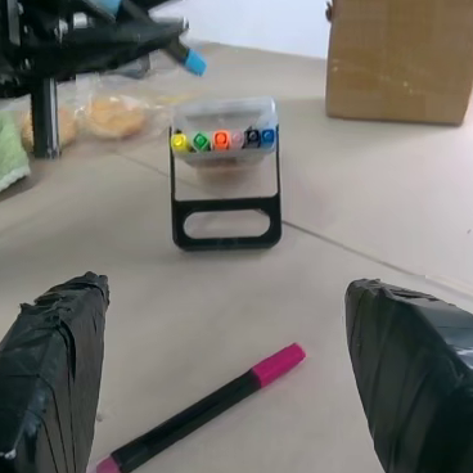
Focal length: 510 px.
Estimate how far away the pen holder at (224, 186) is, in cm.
37.2
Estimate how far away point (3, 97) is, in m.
0.259
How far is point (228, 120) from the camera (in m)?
0.361
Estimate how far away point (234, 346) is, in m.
0.273
